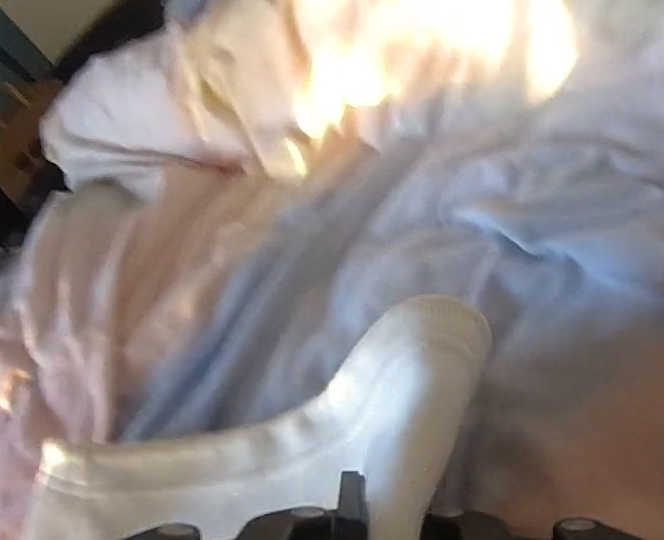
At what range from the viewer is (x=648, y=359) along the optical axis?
6.10 inches

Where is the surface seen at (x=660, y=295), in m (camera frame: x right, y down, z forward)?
(0.098, 0.005, 0.163)

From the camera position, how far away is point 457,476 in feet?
0.56

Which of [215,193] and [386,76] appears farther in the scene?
[215,193]

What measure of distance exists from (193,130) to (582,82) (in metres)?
0.29

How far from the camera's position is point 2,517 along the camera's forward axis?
11.79 inches

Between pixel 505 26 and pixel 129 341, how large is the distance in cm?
25.7

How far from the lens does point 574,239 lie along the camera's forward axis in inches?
7.66

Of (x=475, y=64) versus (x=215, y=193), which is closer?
(x=475, y=64)

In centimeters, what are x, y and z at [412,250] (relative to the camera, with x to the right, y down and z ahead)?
(3.3, -0.9, 25.3)

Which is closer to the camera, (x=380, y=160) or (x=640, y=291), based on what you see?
(x=640, y=291)

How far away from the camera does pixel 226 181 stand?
408 mm

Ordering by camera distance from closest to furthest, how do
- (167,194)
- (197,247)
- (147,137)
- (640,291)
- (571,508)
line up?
1. (571,508)
2. (640,291)
3. (197,247)
4. (167,194)
5. (147,137)

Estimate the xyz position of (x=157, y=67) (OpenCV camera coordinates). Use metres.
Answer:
(-0.146, -0.171, 0.475)

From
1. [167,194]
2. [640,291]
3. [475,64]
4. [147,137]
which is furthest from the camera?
[147,137]

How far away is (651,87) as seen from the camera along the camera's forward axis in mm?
217

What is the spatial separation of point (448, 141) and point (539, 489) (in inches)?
7.25

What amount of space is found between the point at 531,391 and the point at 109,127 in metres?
0.49

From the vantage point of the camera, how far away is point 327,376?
22.9 centimetres

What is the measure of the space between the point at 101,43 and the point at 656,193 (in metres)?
1.57

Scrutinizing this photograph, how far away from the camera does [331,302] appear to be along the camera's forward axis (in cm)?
26.3

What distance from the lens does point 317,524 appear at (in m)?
0.09

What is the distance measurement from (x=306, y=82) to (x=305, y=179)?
0.06 m
